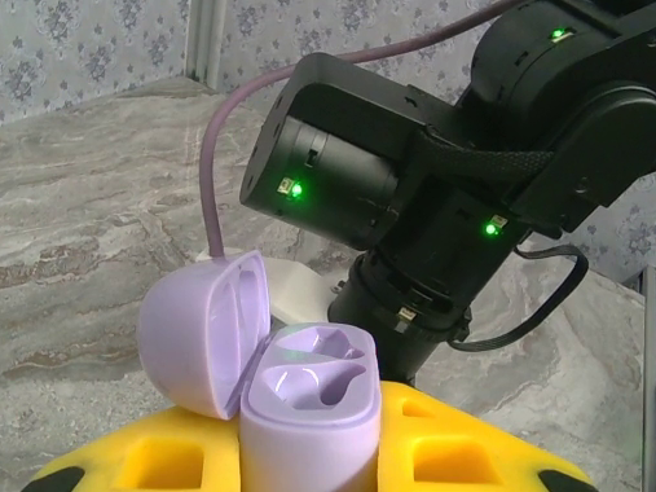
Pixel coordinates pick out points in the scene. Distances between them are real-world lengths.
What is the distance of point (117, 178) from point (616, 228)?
1.989 ft

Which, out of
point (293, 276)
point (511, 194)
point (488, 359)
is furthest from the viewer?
point (488, 359)

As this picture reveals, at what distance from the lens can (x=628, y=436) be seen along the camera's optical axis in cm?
43.6

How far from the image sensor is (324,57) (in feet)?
0.65

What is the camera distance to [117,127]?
61.2 centimetres

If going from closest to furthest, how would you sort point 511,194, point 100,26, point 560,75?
point 560,75 < point 511,194 < point 100,26

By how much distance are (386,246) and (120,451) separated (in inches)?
6.74

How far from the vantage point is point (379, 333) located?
0.789ft

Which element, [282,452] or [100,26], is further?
[100,26]

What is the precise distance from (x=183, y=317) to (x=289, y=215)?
136 mm

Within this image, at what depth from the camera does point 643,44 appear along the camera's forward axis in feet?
0.55

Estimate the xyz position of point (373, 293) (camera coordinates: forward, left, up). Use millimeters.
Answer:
(234, -20, -21)

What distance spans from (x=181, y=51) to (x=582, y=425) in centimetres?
75.0

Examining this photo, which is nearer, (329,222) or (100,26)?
(329,222)

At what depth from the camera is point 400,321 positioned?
0.24m

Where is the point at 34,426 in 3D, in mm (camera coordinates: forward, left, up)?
(310, 185, -114)

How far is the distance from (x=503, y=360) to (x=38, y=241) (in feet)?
1.40

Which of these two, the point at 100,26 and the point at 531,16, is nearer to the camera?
the point at 531,16

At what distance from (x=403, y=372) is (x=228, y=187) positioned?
37.3cm

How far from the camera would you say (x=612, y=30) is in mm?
170

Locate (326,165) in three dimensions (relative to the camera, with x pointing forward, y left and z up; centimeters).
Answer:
(19.0, 0.1, 3.0)

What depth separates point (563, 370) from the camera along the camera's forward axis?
47.7 cm

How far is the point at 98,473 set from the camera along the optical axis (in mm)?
61
